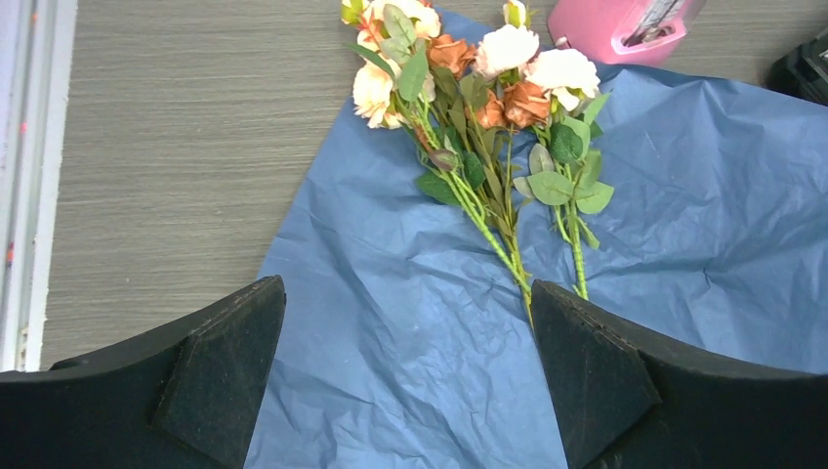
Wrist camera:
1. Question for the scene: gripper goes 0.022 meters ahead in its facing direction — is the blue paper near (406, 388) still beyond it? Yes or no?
Yes
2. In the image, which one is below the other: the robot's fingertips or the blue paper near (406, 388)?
The blue paper near (406, 388)
